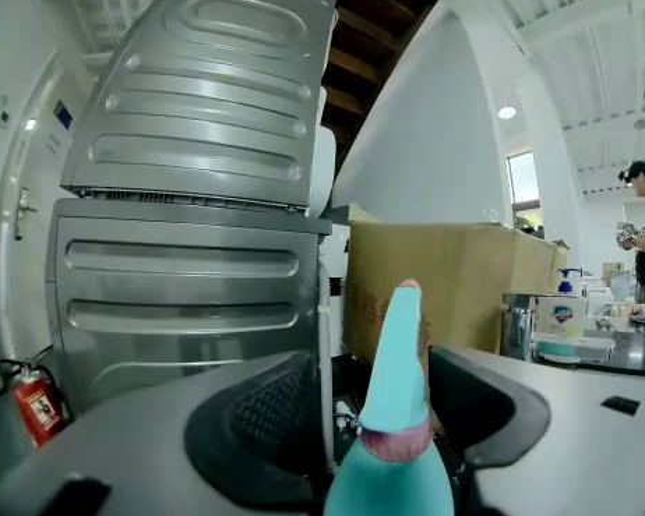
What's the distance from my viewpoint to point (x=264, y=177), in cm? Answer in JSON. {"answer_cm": 38}
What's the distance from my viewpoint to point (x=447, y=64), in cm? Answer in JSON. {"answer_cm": 86}
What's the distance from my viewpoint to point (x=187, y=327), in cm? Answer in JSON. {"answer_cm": 33}
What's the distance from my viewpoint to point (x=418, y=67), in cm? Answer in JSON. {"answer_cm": 108}
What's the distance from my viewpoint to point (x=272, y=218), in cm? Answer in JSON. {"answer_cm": 38}
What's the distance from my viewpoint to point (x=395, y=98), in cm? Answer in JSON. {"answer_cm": 132}
